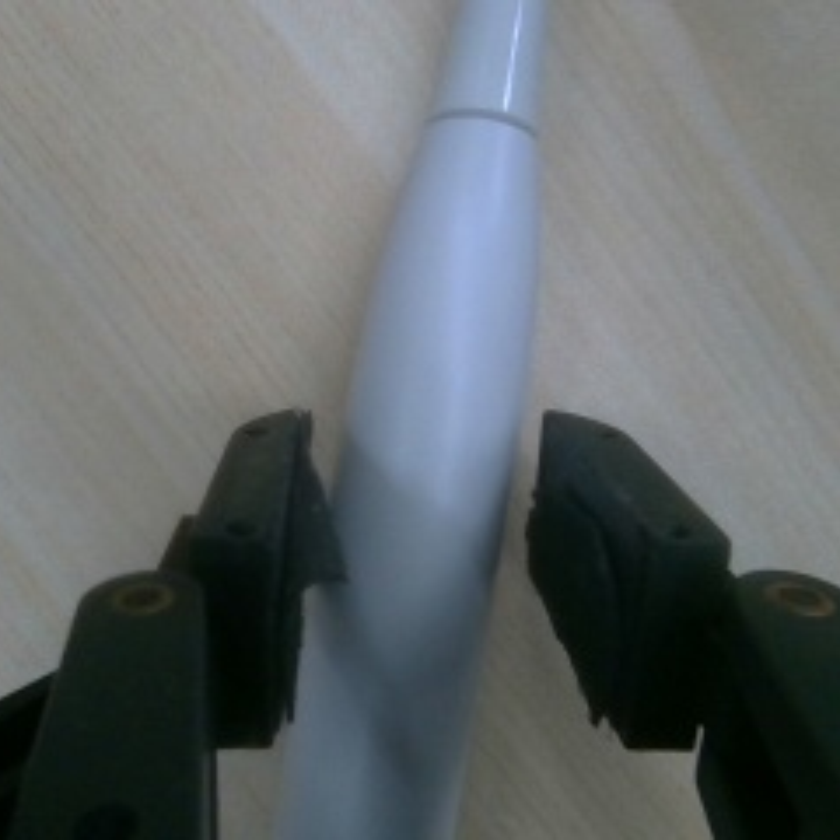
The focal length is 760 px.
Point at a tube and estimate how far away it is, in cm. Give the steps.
Pixel: (393, 656)
Edges: (348, 409), (517, 437)
Apparent span = sqrt((517 - 348)^2 + (437 - 409)^2) = 171 px
Actual span ≈ 2.1 cm
Distance = focal length * actual span / apparent span = 760 * 2.1 / 171 = 9.3 cm
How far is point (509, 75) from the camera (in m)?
0.114
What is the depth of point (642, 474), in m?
0.081
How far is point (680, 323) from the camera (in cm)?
12.5
